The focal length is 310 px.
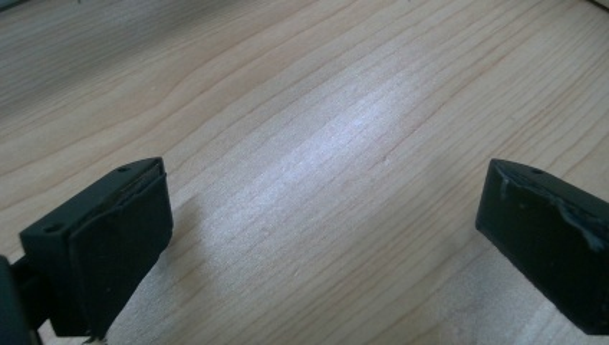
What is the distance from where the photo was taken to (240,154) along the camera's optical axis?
11.5cm

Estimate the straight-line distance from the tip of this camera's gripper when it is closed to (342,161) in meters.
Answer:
0.008

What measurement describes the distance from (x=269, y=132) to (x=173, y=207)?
43 millimetres

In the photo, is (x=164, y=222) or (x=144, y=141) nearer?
(x=164, y=222)

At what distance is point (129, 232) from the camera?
0.070 meters

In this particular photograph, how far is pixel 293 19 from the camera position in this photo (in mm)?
140

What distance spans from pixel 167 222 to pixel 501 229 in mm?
91

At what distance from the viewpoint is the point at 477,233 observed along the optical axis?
10.8 cm

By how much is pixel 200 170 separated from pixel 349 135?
5.7 centimetres

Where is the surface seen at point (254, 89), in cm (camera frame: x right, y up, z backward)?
(-2.0, 3.3, -12.5)

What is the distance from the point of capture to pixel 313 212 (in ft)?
0.355

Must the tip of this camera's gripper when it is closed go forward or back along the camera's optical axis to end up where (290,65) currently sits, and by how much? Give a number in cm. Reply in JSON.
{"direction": "forward", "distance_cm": 1.9}

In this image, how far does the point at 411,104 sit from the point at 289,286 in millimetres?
85

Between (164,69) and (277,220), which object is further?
(164,69)

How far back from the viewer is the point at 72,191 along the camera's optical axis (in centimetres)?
10.6

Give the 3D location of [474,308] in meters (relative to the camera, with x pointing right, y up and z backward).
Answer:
(0.055, -0.043, -0.099)

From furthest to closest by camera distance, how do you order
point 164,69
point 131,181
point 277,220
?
point 164,69
point 277,220
point 131,181

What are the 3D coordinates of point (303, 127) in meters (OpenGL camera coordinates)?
(0.000, 0.018, -0.120)

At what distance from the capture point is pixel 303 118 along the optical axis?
0.122m

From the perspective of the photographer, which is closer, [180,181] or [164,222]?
[164,222]

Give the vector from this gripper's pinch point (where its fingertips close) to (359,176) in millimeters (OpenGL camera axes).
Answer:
(10, 1, -2)

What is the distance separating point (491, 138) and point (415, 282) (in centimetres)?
6.6

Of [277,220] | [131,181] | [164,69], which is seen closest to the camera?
[131,181]

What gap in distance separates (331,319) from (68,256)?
72 millimetres

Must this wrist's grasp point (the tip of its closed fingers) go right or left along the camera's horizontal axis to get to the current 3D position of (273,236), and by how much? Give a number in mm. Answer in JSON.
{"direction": "left", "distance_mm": 20}

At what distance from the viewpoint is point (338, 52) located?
13.5 centimetres

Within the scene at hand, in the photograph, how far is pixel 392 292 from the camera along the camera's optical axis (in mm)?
100
